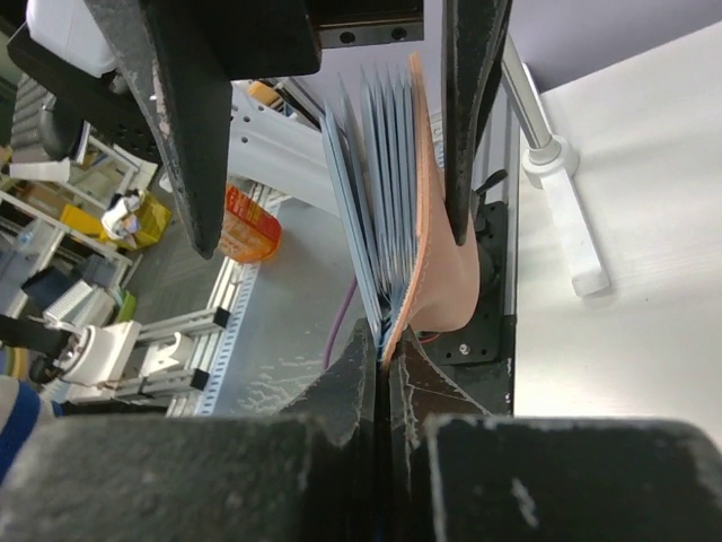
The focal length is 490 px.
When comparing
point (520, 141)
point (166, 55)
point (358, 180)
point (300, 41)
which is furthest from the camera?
point (520, 141)

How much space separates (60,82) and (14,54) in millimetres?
29

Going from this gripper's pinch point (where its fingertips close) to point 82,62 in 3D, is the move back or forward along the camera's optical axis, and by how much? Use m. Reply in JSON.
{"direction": "forward", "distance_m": 0.196}

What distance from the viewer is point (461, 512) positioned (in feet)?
0.10

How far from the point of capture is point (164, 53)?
145 millimetres

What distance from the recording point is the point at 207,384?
2.538ft

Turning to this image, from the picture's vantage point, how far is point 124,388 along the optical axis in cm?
88.1

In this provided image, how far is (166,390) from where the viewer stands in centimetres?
80.7

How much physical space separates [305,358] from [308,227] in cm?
24.7

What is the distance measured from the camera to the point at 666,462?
0.102ft

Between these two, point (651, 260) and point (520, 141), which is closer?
point (651, 260)

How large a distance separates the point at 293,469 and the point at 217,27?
0.18 metres

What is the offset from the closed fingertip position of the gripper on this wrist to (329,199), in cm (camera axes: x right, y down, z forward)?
(-3.4, -8.0, 28.2)

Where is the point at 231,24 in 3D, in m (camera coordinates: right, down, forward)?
(-0.045, -0.087, 0.175)

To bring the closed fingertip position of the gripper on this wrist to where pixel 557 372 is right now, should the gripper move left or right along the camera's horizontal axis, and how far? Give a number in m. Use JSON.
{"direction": "right", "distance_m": 0.171}

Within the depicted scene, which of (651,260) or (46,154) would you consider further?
(46,154)

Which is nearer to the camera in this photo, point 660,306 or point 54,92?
point 54,92

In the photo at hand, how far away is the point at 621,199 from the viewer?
1.554 feet

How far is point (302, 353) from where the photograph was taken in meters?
0.67

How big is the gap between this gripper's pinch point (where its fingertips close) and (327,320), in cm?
52.5

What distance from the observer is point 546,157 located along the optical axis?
52.0 cm

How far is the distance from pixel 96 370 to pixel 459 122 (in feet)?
3.10

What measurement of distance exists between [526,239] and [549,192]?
0.184ft

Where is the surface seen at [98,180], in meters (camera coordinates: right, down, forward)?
(-2.265, -0.788, 4.354)

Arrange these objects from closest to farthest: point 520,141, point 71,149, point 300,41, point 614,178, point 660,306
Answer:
point 300,41 → point 660,306 → point 614,178 → point 71,149 → point 520,141

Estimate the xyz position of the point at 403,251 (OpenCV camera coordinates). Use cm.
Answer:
(1.0, -0.5, 11.8)

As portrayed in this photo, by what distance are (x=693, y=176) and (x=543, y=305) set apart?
18.3 cm
